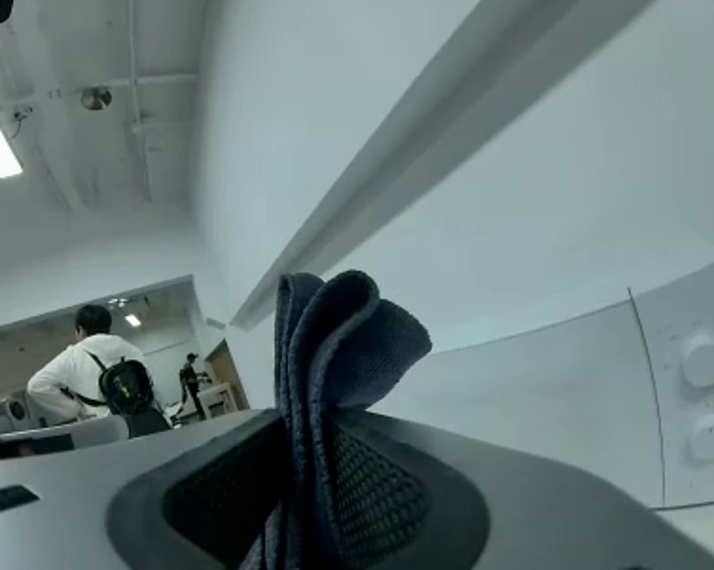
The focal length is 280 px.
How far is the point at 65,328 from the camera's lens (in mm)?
3274

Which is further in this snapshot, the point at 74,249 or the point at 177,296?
the point at 177,296

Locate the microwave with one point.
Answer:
[650, 375]

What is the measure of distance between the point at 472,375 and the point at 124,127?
117.55 inches

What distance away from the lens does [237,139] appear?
4.321 feet

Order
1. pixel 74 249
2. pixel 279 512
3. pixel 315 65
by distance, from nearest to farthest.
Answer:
pixel 279 512 < pixel 315 65 < pixel 74 249

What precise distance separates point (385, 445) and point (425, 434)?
1.5 centimetres

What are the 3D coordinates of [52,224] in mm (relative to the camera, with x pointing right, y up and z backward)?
(-3154, 600, -1947)

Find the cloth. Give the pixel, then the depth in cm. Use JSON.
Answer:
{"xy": [338, 339], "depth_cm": 9.9}

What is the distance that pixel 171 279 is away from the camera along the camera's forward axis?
2561 mm

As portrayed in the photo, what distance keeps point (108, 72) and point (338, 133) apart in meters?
2.04

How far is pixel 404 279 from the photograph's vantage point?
3.197 feet

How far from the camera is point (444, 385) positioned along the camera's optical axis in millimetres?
385

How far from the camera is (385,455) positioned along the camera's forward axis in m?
0.07

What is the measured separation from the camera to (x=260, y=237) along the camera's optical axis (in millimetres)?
1427

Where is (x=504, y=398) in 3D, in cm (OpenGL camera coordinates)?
(17.8, -13.5, -32.4)

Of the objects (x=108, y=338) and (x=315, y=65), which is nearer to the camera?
(x=315, y=65)

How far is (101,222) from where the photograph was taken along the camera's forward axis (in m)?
2.27

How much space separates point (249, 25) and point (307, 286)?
1.45 m
